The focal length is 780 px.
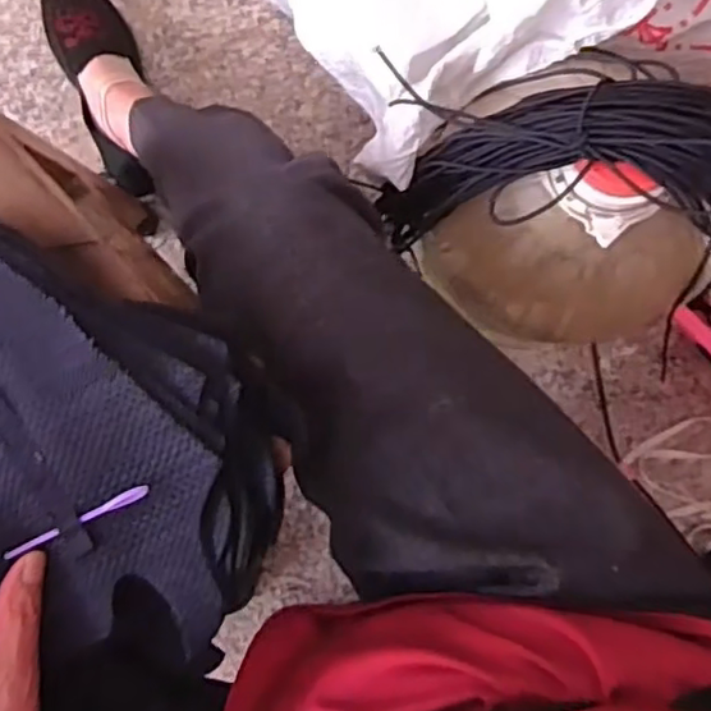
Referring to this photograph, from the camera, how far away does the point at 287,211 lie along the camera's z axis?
0.442 meters

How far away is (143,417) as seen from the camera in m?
0.368

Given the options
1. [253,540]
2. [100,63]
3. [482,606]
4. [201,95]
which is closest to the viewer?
[253,540]

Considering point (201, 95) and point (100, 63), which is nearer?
point (100, 63)

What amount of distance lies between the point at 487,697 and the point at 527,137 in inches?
11.07

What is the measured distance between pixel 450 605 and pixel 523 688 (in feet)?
0.202

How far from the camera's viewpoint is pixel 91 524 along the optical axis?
36.4cm

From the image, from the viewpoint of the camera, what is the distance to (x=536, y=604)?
408 mm

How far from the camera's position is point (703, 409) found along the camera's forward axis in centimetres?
82.4

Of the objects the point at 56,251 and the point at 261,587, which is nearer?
the point at 56,251

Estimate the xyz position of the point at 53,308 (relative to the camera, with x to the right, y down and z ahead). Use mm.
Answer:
(-147, -23, 364)

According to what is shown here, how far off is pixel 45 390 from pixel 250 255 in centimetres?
14.3

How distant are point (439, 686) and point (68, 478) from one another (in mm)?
201

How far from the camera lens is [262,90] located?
850mm

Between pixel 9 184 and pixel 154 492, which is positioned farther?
pixel 9 184

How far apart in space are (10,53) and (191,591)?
72.5 centimetres

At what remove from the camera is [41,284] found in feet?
1.201

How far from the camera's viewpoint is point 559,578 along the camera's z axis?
414mm

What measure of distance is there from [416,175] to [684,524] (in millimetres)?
502

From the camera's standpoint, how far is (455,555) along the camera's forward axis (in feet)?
1.408

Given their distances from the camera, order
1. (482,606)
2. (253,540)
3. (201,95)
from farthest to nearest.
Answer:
(201,95) > (482,606) > (253,540)

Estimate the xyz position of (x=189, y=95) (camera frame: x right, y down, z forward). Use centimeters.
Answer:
(-18.1, -28.4, 82.5)

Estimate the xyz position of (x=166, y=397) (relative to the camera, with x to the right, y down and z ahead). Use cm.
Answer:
(-9.2, 2.0, 37.1)
